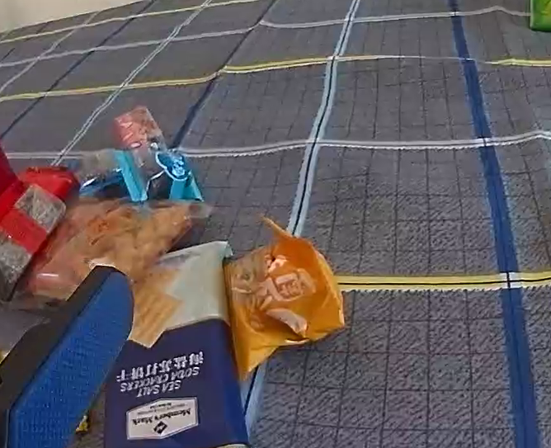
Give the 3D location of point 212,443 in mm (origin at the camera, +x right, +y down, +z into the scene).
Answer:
(-24, 78, 168)

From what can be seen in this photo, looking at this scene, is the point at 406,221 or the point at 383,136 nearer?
the point at 406,221

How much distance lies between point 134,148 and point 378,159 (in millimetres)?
148

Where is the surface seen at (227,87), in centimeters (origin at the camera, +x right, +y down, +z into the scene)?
(-4.1, -11.0, 40.3)

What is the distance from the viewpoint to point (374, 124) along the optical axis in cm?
32.0

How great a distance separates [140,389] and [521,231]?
185mm

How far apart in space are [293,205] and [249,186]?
3.5cm

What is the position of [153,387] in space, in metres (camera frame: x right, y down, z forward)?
(-0.049, 0.066, 0.191)

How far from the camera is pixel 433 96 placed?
13.05 inches

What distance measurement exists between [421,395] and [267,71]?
299 mm

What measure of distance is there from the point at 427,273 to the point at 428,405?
0.219ft

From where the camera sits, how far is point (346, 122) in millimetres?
329

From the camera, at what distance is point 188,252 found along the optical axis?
0.245m

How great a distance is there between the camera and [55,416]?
0.080 meters

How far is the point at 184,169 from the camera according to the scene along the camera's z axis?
0.964ft

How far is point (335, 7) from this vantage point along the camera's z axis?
0.508m

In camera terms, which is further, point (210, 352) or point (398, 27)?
point (398, 27)

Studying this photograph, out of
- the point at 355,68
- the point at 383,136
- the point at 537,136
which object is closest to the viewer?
the point at 537,136

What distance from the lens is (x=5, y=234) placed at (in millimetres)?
250

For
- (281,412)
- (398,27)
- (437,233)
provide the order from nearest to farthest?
(281,412)
(437,233)
(398,27)

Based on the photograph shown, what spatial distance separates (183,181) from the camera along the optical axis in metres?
0.292

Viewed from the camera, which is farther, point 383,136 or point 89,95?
point 89,95

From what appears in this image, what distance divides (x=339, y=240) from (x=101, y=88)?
1.063 feet
